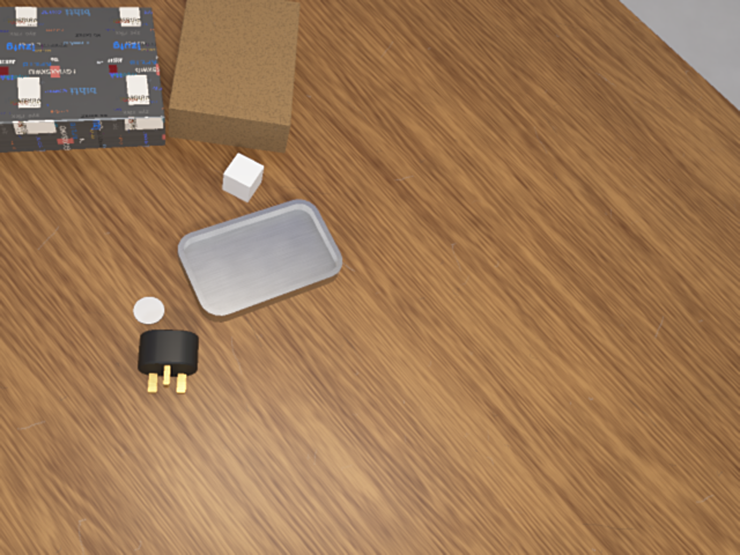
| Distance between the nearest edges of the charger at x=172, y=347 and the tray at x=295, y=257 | 0.025 m |
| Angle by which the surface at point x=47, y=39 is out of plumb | 90 degrees |
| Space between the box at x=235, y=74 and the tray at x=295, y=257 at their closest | 0.060 m |
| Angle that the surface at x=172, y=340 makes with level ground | 0 degrees |
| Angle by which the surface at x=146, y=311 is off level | 0 degrees |
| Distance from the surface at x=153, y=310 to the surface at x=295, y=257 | 0.131 m |
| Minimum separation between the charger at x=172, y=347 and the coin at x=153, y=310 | 0.017 m |
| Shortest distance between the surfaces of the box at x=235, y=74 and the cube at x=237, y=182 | 0.025 m |
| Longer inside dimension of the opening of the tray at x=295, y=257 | 0.122 m |
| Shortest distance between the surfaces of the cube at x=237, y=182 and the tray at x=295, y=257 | 0.019 m |
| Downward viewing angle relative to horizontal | 61 degrees |
